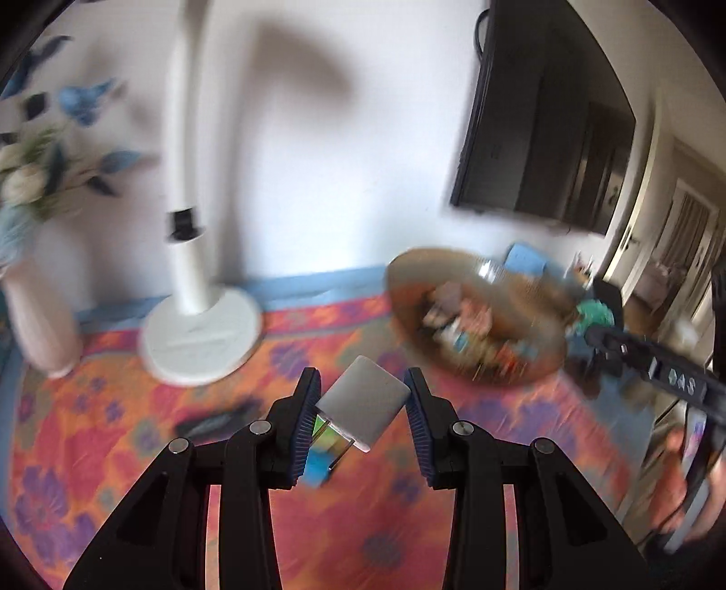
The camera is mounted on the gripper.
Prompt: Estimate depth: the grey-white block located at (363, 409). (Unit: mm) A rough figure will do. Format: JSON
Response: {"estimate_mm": 96}

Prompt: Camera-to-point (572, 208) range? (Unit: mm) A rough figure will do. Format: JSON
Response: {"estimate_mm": 535}

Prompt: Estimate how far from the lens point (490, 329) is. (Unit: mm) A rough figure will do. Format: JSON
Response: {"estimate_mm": 383}

